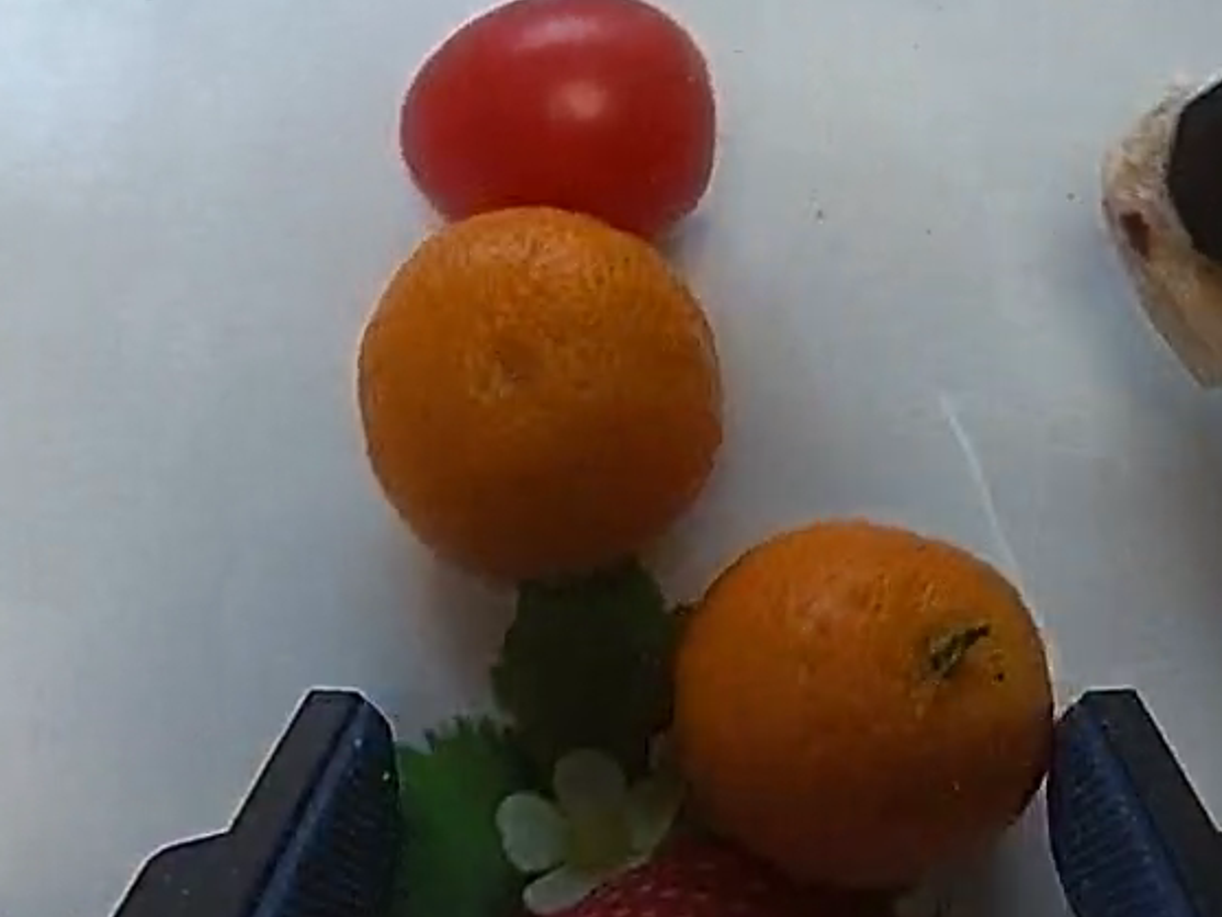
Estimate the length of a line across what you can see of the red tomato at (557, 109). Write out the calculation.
True size ≈ 3.4 cm
Edges: (405, 93), (715, 126)
Apparent size = √((715 - 405)² + (126 - 93)²) = 312 px
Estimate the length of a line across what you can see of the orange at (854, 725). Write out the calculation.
True size ≈ 3.4 cm
Edges: (809, 880), (911, 531)
Apparent size = √((911 - 809)² + (880 - 531)²) = 364 px
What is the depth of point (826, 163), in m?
0.173
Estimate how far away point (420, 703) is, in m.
0.128
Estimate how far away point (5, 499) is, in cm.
12.8
